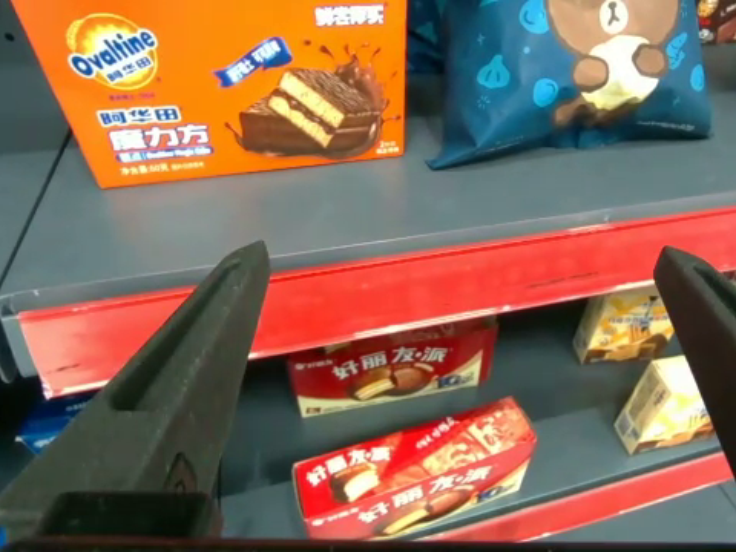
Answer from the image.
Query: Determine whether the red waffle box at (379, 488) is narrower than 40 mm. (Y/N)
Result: N
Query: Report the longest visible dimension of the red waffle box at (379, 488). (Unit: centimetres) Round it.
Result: Roughly 24 cm at its longest.
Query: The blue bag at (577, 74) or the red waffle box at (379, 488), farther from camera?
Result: The red waffle box is the farther one.
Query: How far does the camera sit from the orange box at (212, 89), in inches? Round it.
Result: The orange box at (212, 89) sits about 10 in away.
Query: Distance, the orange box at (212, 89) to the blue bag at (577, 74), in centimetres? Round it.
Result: roughly 20 cm
